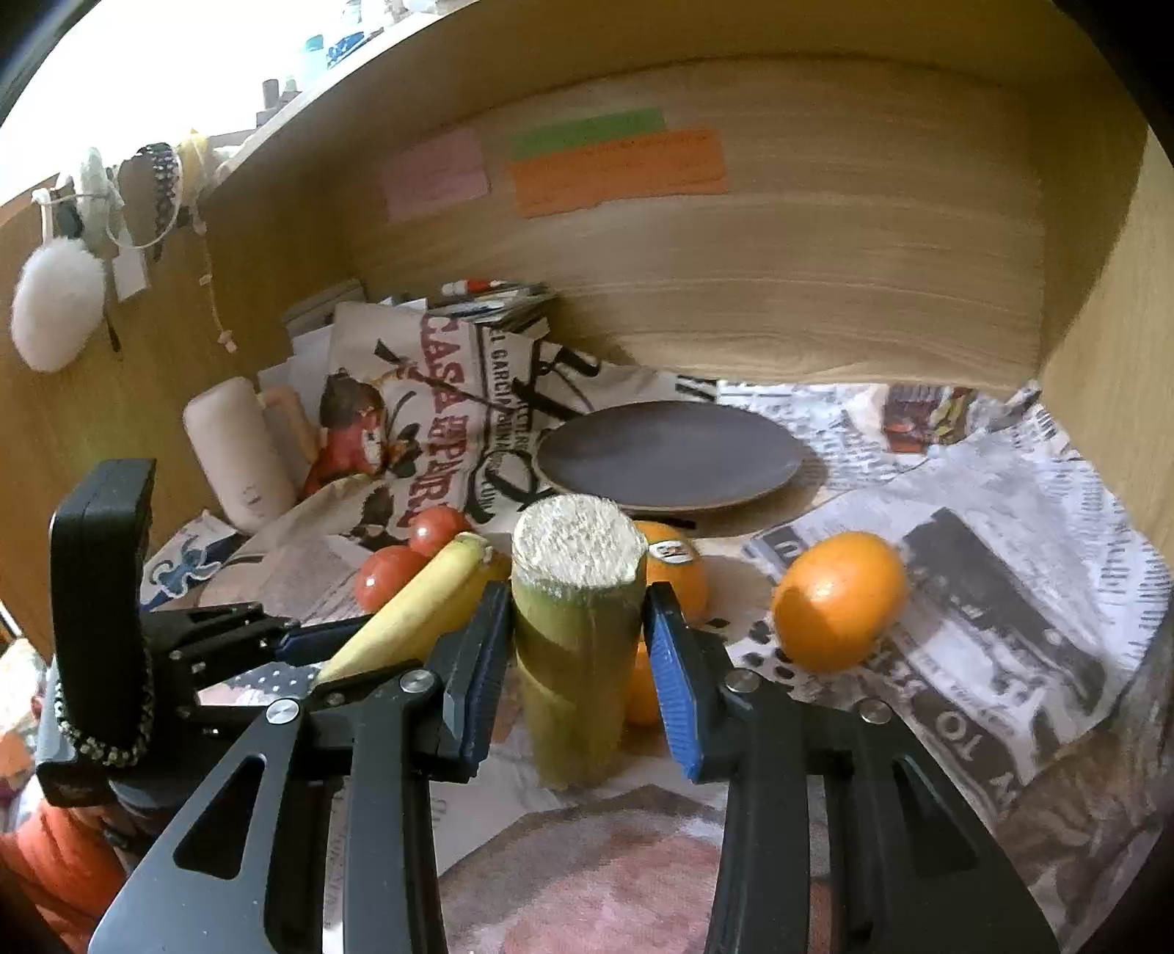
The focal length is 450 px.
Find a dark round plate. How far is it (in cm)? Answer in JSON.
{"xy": [654, 455], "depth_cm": 34.9}
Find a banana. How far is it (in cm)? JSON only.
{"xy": [442, 594], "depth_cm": 18.0}
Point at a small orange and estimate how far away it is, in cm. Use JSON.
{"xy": [845, 588], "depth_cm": 14.2}
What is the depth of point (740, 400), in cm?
40.4
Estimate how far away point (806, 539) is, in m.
0.241
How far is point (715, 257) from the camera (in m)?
0.353
